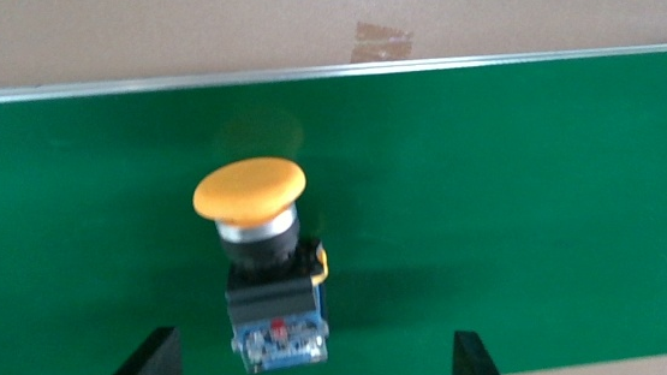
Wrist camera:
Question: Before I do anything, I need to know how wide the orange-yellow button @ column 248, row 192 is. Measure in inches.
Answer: Just about 1.5 inches.

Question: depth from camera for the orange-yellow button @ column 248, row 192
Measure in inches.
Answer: It's about 6.3 inches away.

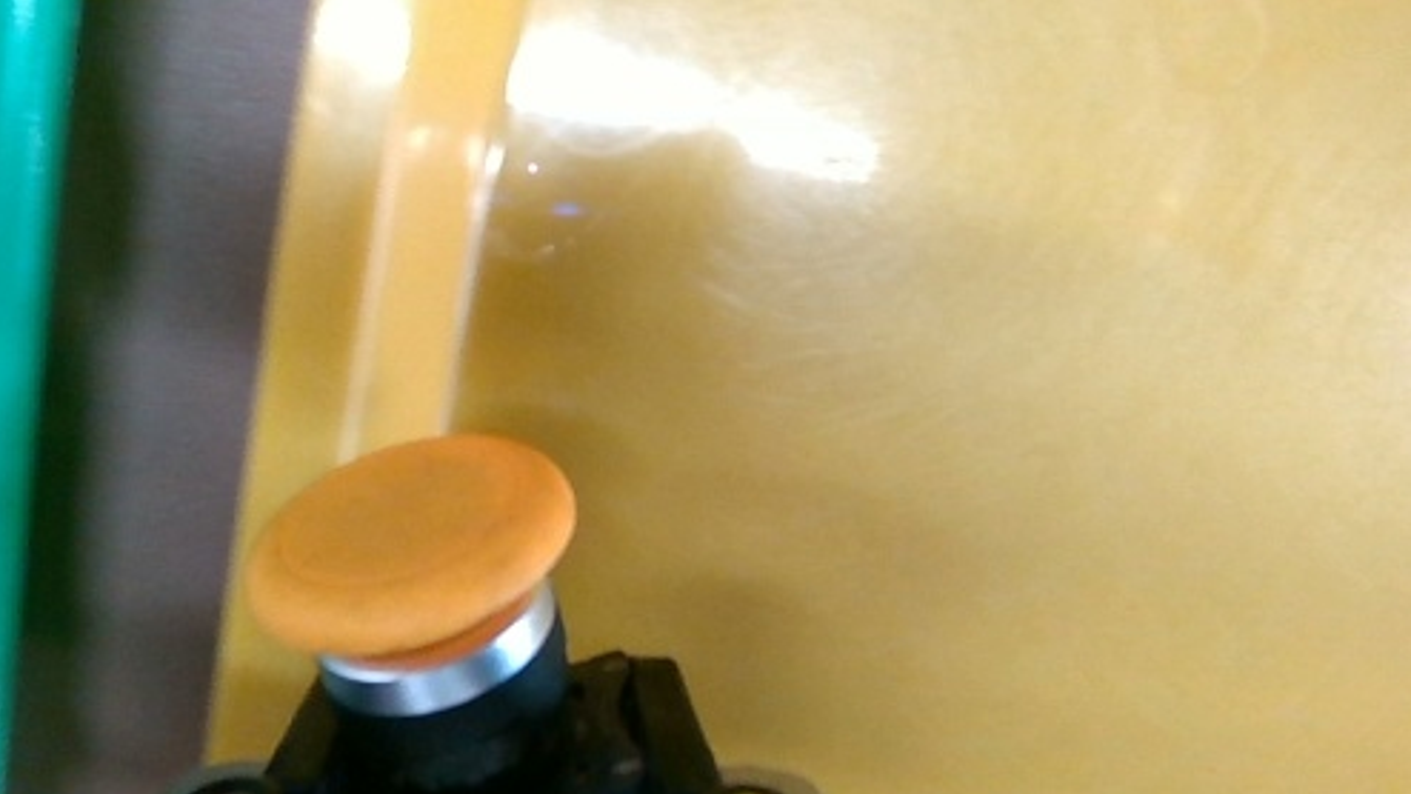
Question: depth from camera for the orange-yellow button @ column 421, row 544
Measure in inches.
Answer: It's about 5.1 inches away.

